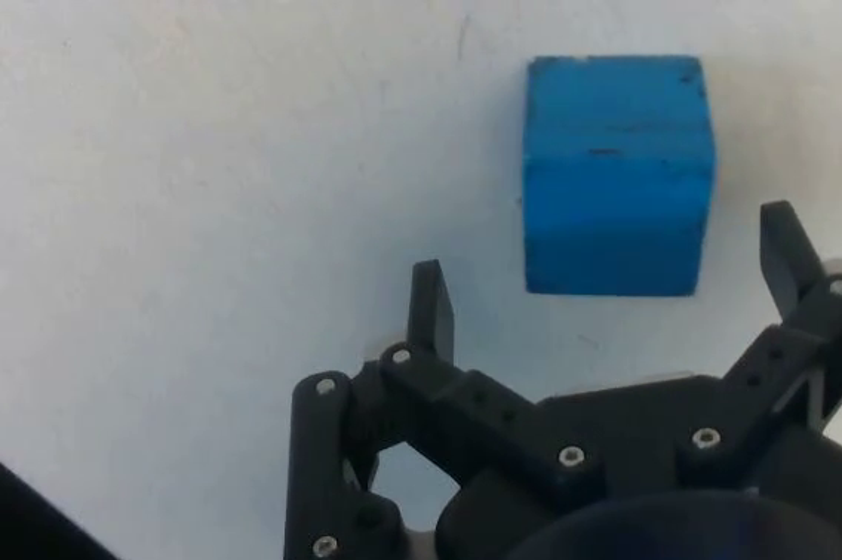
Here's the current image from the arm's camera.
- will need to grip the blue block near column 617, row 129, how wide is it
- about 4.9cm
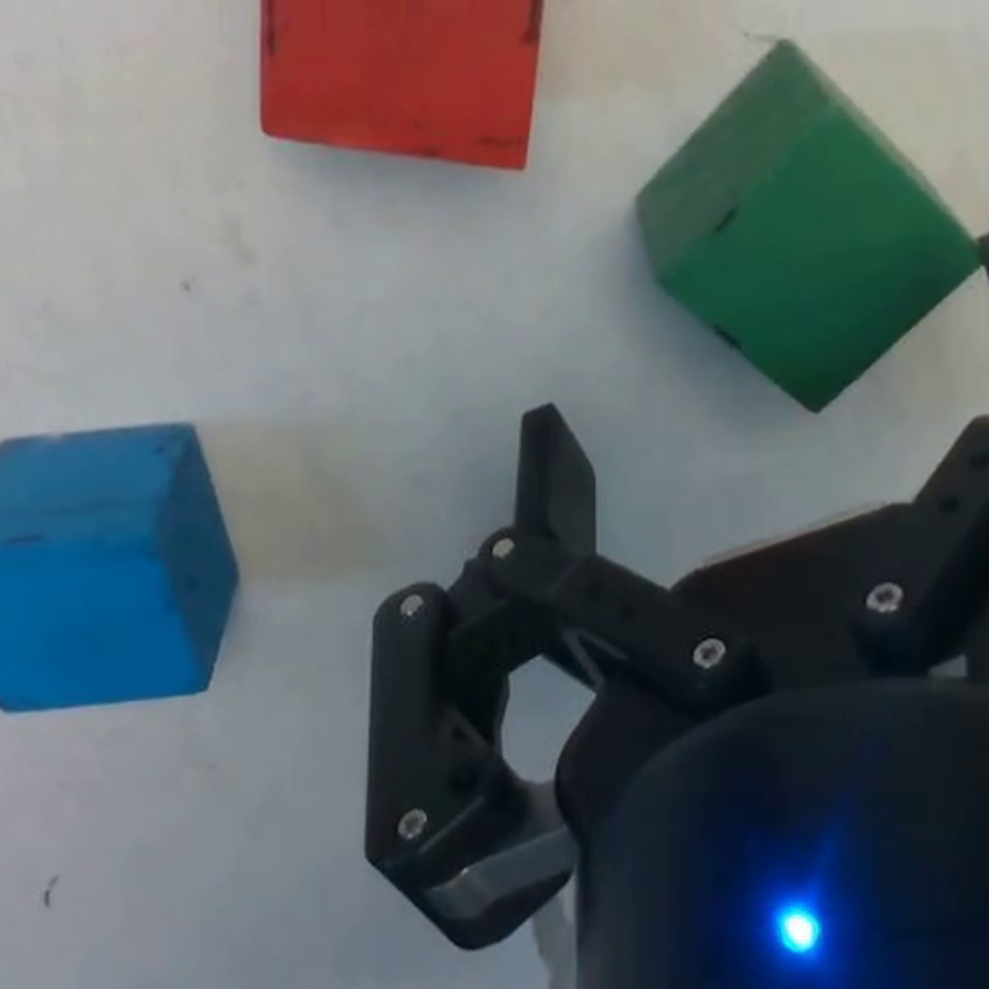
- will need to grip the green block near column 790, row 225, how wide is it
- about 6.7cm
